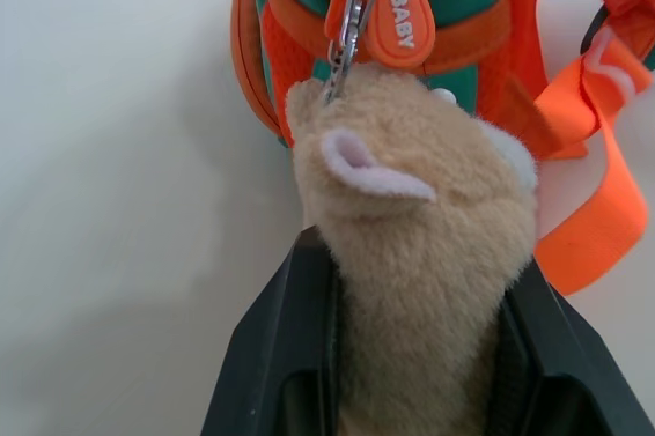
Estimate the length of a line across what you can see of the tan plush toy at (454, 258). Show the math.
Actual size ≈ 2.9 cm
Opposite edges: (342, 277), (533, 246)
Apparent size = sqrt((533 - 342)^2 + (277 - 246)^2) = 193 px
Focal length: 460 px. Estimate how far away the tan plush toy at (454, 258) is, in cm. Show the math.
Depth = focal length * actual size / apparent size = 460 * 2.9 / 193 = 6.9 cm
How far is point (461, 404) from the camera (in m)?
0.068
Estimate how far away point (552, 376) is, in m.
0.057
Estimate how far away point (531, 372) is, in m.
0.058
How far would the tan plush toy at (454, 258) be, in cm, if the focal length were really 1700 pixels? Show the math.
Depth = focal length * actual size / apparent size = 1700 * 2.9 / 193 = 25.5 cm
